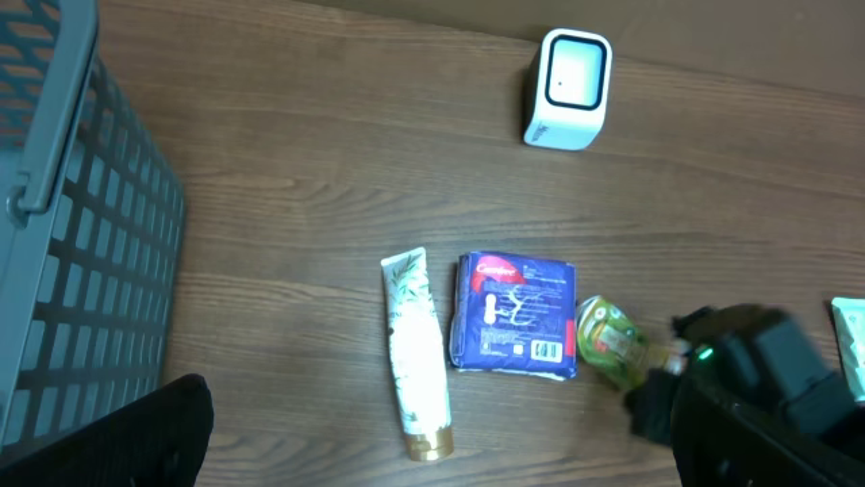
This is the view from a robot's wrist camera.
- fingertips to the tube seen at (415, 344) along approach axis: 284 millimetres.
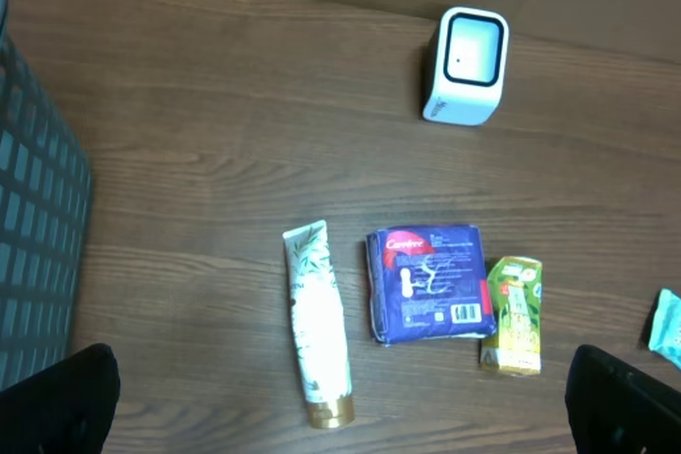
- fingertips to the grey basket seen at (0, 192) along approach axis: 182 millimetres.
